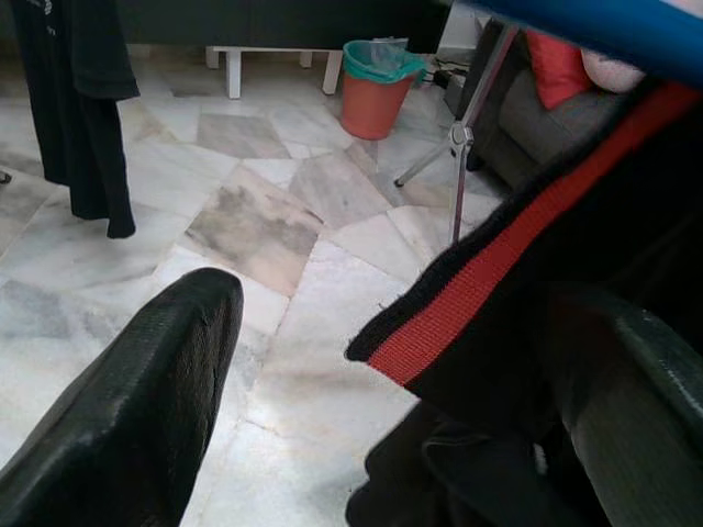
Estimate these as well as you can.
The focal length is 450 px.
Compute the depth of the spot at pixel [639, 145] in camera coordinates.
Answer:
approximately 0.086 m
Not the pixel distance, the real one: how far is the spot at pixel [78, 26] from the spot at pixel [639, 145]?
Answer:
approximately 0.712 m
Is the spot at pixel [200, 224] more in the foreground than the spot at pixel [560, 294]? Reply YES or NO.
Answer:
NO
